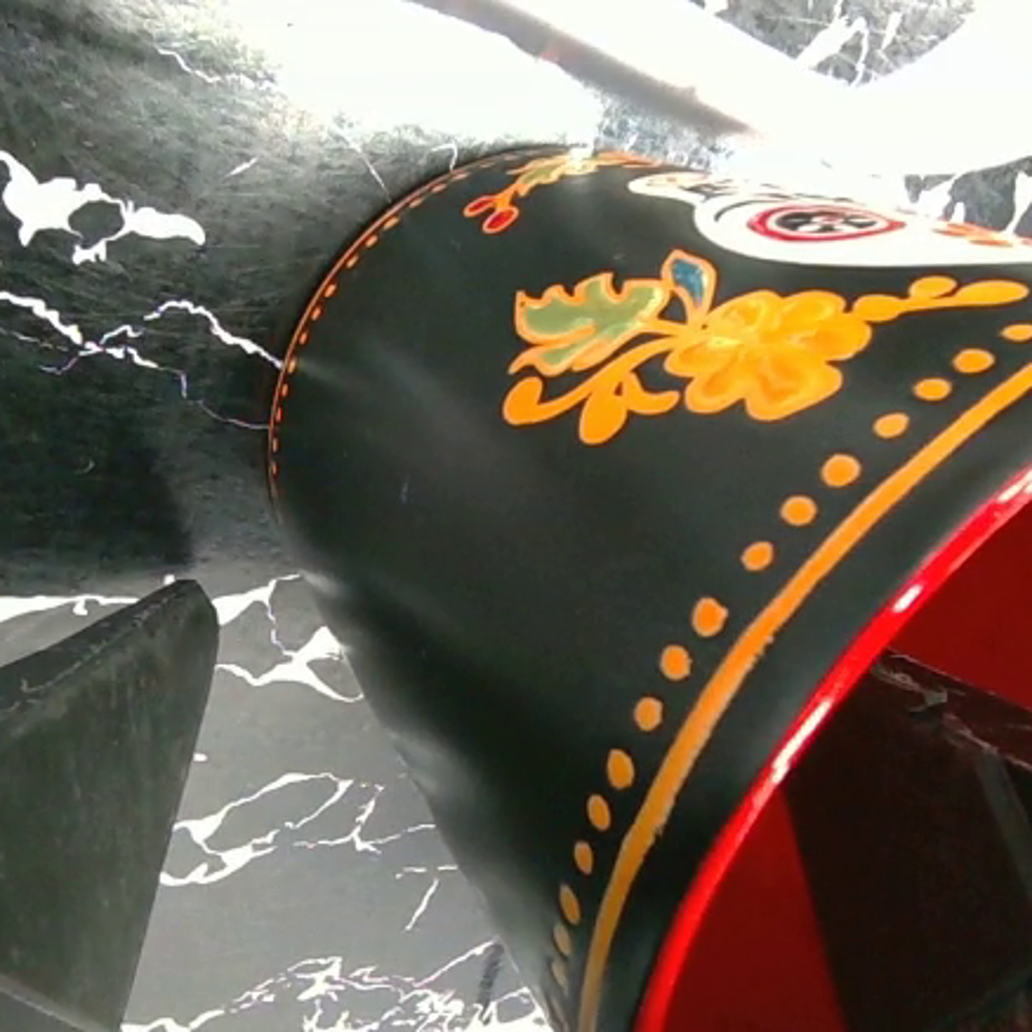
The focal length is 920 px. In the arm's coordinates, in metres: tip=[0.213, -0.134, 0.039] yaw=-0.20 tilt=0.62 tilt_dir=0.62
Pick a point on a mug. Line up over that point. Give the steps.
Mug: pixel (649, 448)
Going straight down, the gripper lands at: (414, 530)
Error right in the picture ≈ -0.011 m, after correcting for the viewing angle (in raw pixels, the point is right of the landing spot)
Error up in the picture ≈ 0.051 m
Picture right, in the arm's axes = (cos(yaw), sin(yaw)) = (cos(-0.20), sin(-0.20)) = (0.980, -0.199)
Picture up, in the arm's axes = (-sin(yaw), cos(yaw)) = (0.199, 0.980)
Move = error right * picture right + error up * picture up = -0.011 * (0.980, -0.199) + 0.051 * (0.199, 0.980) = (-0.001, 0.052) m
New position = tip + move = (0.213, -0.134) + (-0.001, 0.052) = (0.212, -0.082) m
Distance to move = sqrt((-0.001)^2 + 0.052^2) = 0.052 m
Lined up before moving (within 0.02 m)? 0.052 >= 0.02, so no
